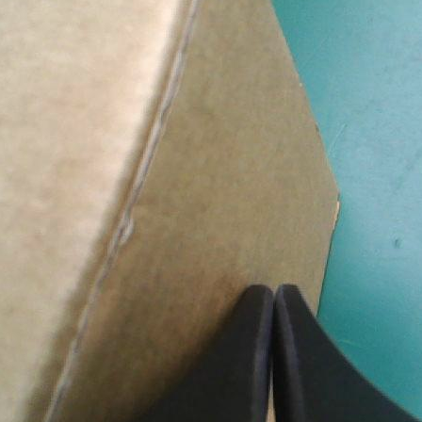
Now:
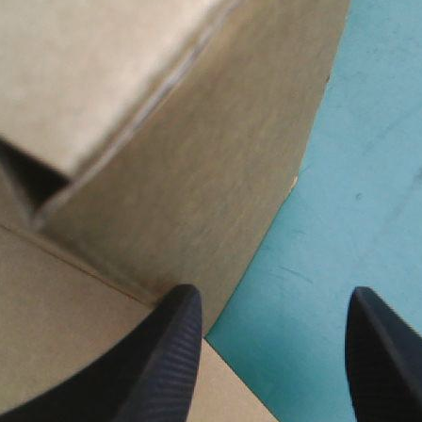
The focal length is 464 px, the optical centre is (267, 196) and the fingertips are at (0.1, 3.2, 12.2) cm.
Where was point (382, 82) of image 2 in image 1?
[400, 104]
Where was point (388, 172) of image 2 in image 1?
out of view
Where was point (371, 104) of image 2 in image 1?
[392, 133]
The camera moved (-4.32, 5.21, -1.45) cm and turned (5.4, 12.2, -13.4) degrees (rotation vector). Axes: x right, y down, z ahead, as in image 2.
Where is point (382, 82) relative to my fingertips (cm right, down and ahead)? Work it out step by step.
Same point in image 1: (400, 104)
Lens distortion: small
Corrected for the turn = (400, 104) rotated by (-5.4, -12.2, 13.4) degrees = (309, 172)
Parallax in y = 172 - 82 = 90 px
Pixels from centre = 172 - 196 = -24 px
Depth = (focal length * move down - pixels from centre * move ahead) / parallax = (464 * 5.21 - (-24) * (-1.45)) / 90 = (2417.44 - 34.8) / 90 = 2382.64 / 90 = 26.5 cm
Right of the camera = (x - centre x) * depth / focal length = (382 - 267) * 26.5 / 464 = 6.6 cm
Down from the camera = (y - centre y) * depth / focal length = (82 - 196) * 26.5 / 464 = -6.5 cm
Offset = (right, down, depth) - fingertips = (6.6, -6.5, 26.5) - (0.1, 3.2, 12.2) = (6.5, -9.7, 14.3) cm
Between the fingers? no
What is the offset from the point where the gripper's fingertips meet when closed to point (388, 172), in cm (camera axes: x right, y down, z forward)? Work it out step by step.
Same point in image 1: out of view, so can't triangulate
Depth by eye ≈ 25.1 cm
Right of the camera = (x - centre x) * depth / focal length = (388 - 267) * 25.1 / 464 = 6.5 cm
Down from the camera = (y - centre y) * depth / focal length = (172 - 196) * 25.1 / 464 = -1.3 cm
Offset = (right, down, depth) - fingertips = (6.5, -1.3, 25.1) - (0.1, 3.2, 12.2) = (6.4, -4.5, 12.9) cm
Between the fingers? no
